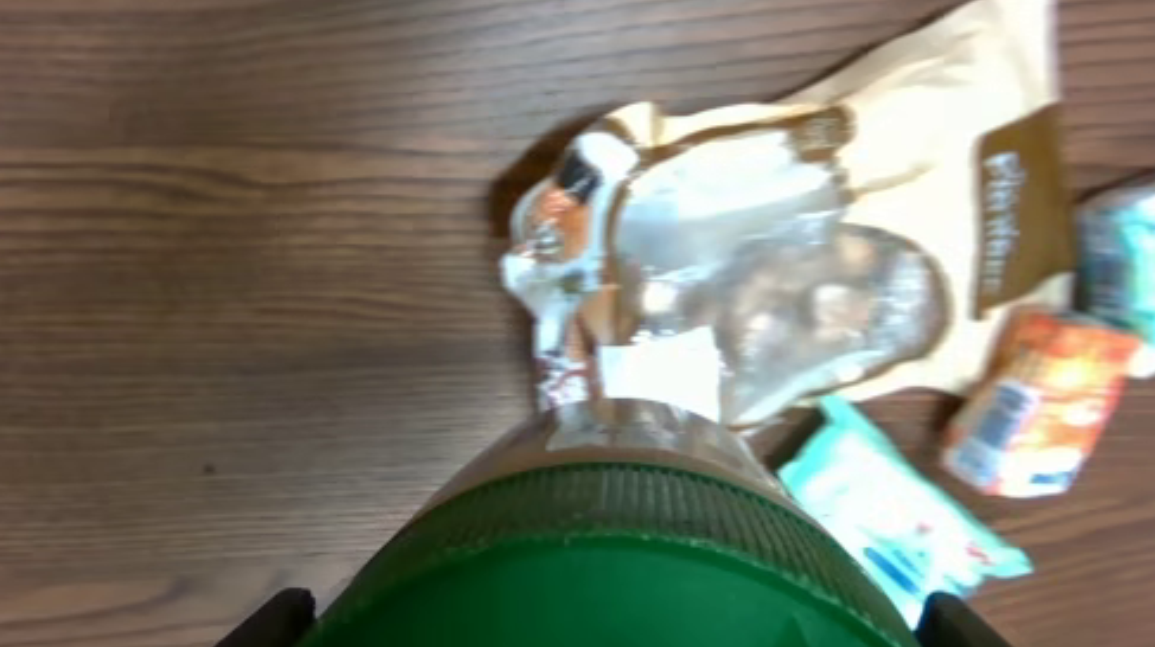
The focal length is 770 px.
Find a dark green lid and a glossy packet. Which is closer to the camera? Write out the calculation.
Dark green lid: at (608, 631), depth: about 6.3 cm
Glossy packet: at (798, 245), depth: about 26.9 cm
Compare the depths: 6.3 < 26.9
Closer: dark green lid
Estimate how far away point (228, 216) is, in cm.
26.0
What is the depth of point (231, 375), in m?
0.278
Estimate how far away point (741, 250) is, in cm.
26.7
